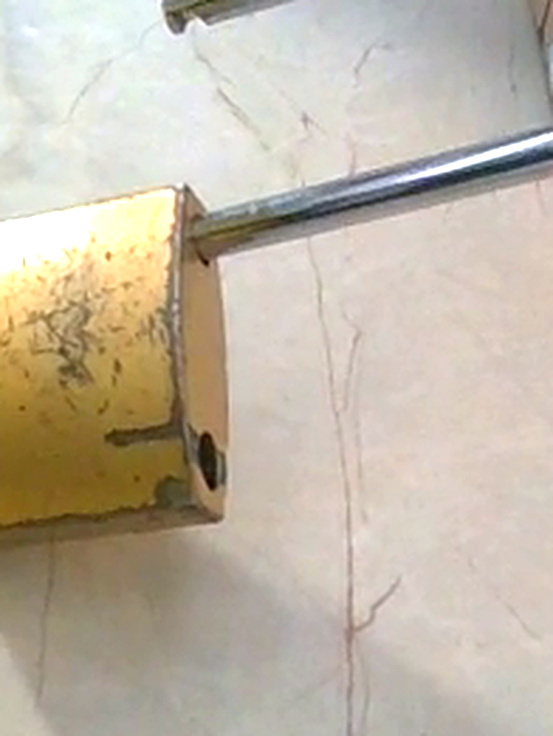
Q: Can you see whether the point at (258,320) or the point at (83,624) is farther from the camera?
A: The point at (258,320).
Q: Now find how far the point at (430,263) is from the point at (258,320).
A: Approx. 25 mm.
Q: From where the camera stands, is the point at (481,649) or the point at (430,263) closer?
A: The point at (481,649).
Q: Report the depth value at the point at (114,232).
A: Approx. 97 mm.
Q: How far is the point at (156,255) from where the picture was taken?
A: Approx. 94 mm.
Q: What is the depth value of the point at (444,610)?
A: Approx. 107 mm.
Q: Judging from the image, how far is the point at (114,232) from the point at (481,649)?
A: Approx. 51 mm.
